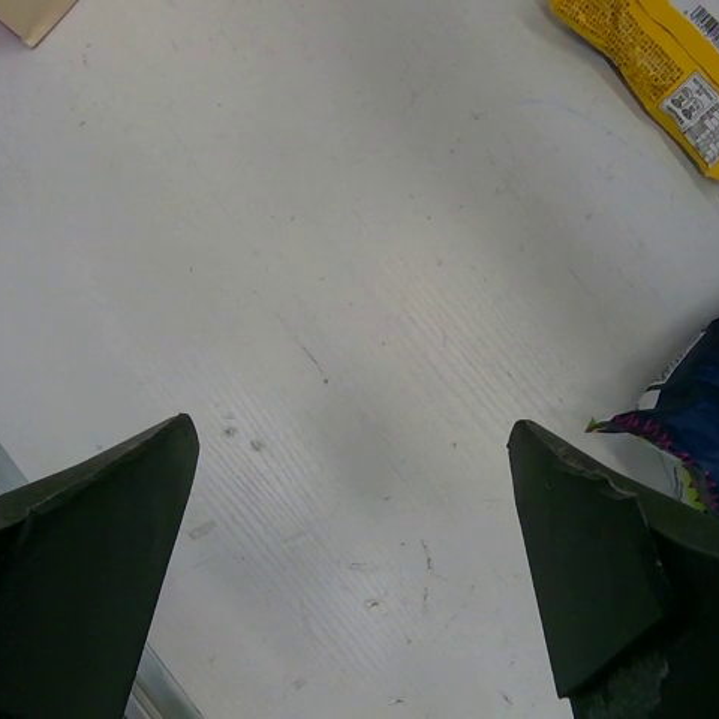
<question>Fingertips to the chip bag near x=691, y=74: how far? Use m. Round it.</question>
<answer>0.26 meters</answer>
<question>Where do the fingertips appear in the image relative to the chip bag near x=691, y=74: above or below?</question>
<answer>below</answer>
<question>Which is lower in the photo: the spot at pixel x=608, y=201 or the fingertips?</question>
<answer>the fingertips</answer>
